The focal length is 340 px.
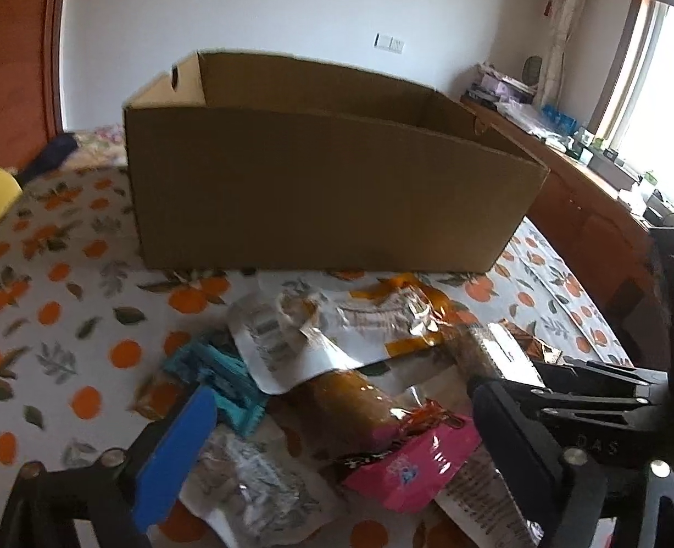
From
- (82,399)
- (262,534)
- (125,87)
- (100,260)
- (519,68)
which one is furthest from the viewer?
(519,68)

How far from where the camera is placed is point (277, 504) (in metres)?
0.125

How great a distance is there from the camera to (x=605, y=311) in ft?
3.455

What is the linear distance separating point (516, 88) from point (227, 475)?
2220mm

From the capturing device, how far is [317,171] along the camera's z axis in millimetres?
200

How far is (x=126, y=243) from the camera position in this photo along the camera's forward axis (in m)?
0.240

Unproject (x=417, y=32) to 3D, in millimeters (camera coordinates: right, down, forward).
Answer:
(458, -1434, 1573)

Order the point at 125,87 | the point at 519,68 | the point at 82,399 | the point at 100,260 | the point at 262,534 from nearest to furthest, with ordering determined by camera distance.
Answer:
the point at 262,534
the point at 82,399
the point at 100,260
the point at 125,87
the point at 519,68

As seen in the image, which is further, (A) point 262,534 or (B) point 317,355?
(B) point 317,355

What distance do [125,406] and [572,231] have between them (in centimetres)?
157.0

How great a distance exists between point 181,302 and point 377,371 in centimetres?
13.7

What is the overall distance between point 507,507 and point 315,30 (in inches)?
79.34

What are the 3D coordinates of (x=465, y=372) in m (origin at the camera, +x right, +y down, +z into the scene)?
(0.081, 0.061, 0.195)

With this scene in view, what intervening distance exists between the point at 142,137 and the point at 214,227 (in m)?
0.080

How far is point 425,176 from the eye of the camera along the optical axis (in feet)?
0.716

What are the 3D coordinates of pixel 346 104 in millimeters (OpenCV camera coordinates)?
(10, -211, 382)

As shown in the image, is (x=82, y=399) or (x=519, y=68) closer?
(x=82, y=399)

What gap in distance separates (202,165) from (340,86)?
0.859 feet

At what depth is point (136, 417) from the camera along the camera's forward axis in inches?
5.80

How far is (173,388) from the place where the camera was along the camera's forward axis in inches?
6.55

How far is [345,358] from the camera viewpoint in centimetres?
18.9

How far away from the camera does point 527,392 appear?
0.418 feet

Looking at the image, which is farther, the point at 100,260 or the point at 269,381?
the point at 100,260
